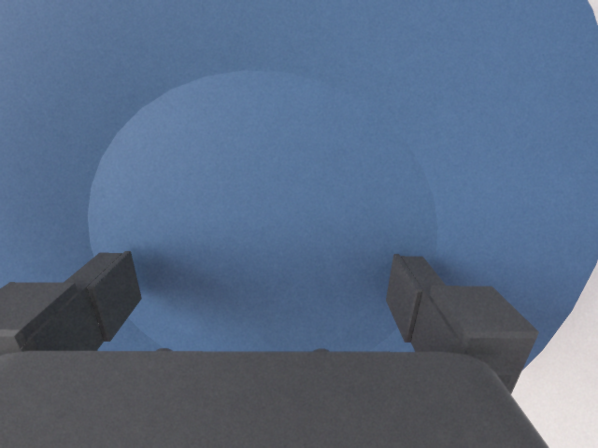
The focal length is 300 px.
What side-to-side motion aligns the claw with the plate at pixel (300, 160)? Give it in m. right: 0.014 m
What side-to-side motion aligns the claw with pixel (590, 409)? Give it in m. right: 0.172 m
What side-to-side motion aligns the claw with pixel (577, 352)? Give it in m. right: 0.148 m
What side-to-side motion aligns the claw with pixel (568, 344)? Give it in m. right: 0.142 m
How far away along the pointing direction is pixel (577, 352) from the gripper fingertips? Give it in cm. roughly 0.6 cm
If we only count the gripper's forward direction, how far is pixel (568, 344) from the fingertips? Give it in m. roughly 0.006 m
